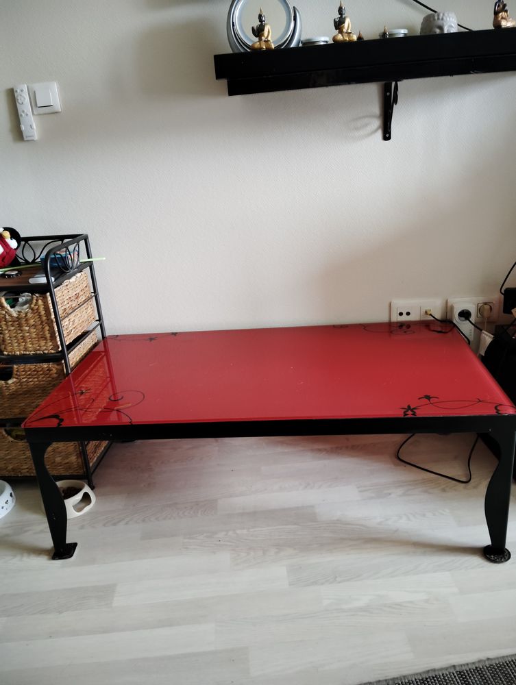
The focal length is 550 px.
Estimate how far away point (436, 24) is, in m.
1.343
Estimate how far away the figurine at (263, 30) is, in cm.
135.7
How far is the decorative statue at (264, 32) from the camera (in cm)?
135.7
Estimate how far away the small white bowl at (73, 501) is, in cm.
159.7
